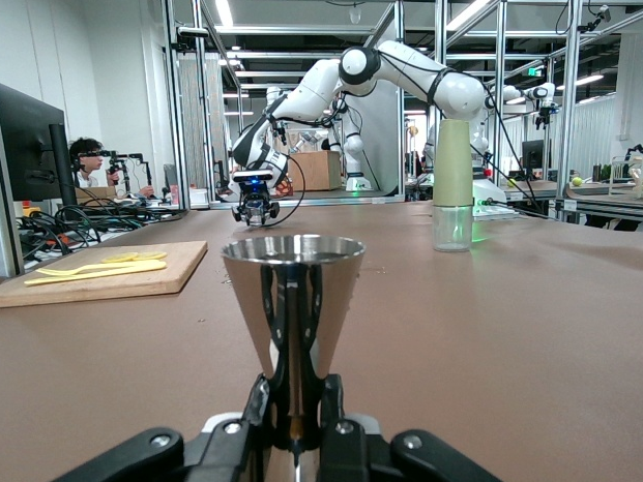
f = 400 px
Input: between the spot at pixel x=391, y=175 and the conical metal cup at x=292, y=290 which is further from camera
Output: spot at pixel x=391, y=175
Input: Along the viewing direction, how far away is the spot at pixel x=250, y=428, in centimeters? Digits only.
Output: 11.8
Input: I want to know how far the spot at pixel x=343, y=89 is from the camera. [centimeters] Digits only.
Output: 123.1
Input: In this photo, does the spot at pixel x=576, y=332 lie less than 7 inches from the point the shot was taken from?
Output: No.
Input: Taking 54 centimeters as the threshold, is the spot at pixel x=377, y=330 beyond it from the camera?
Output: No.
